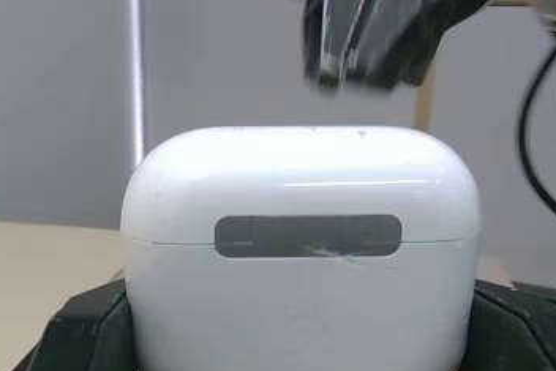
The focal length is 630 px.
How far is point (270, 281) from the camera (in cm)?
8.4
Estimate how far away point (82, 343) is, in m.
0.077
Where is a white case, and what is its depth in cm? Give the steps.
Pixel: (281, 296)
Opposite edges: (126, 274), (475, 269)
Size in pixels = √((475 - 126)² + (274 - 269)²) = 349 px
Real size ≈ 4.8 cm
Depth = focal length · real size / size in pixels = 630 · 4.8 / 349 = 8.7 cm
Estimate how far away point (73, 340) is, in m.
0.078
